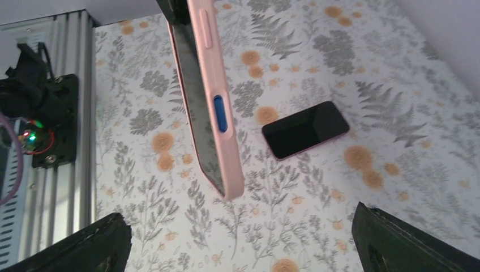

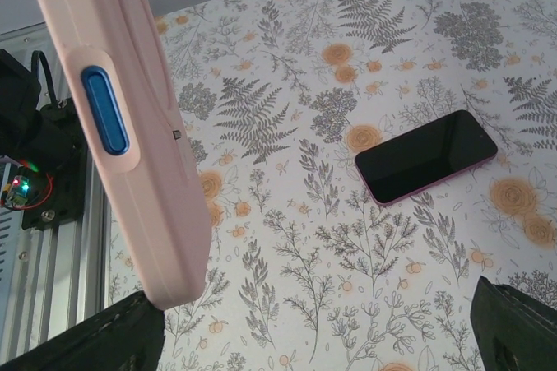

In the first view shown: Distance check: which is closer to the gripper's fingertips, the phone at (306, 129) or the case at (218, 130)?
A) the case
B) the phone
A) the case
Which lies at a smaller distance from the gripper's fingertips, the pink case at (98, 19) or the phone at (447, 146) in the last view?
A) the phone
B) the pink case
B) the pink case
